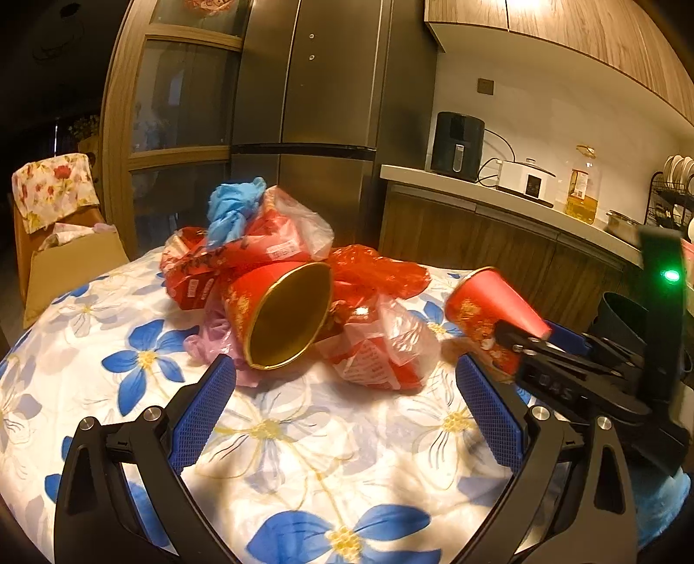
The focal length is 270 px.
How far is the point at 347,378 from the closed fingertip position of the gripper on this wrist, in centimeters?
7.3

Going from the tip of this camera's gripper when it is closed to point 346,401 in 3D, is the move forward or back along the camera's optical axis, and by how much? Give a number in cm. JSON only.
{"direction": "forward", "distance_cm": 5.7}

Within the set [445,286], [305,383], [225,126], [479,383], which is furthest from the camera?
[225,126]

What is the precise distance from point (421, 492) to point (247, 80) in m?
1.35

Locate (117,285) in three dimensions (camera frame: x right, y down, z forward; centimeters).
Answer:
(-30.5, 0.2, 26.3)

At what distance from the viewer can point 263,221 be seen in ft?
0.65

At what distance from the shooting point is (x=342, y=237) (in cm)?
90.9

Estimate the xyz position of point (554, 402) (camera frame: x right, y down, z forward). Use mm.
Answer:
(107, 60, 95)

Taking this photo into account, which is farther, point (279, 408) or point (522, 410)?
point (279, 408)

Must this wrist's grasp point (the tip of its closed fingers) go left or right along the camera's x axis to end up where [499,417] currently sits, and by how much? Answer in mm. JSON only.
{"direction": "right", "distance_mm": 52}

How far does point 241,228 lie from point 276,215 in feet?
0.10

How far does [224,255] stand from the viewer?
177 mm

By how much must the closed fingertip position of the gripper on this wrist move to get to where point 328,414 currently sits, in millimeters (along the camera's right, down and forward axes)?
(-11, 59, 44)

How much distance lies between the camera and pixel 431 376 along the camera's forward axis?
21.6 centimetres

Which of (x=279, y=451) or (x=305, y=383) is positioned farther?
(x=305, y=383)

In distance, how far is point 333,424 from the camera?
16.8 cm

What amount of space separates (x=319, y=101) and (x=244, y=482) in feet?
3.19

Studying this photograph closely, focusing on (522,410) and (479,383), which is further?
(479,383)

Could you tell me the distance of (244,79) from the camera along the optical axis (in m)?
0.87

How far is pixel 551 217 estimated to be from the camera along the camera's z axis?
61.7 centimetres

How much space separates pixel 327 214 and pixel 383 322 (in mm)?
779

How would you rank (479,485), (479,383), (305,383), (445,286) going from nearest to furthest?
(479,383), (479,485), (305,383), (445,286)

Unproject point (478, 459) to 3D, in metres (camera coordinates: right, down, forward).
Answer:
(0.095, 0.125, 0.143)

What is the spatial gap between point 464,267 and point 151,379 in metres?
0.89

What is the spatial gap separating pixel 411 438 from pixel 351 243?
77.8 centimetres

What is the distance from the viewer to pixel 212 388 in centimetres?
8.7

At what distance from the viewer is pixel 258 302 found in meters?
0.16
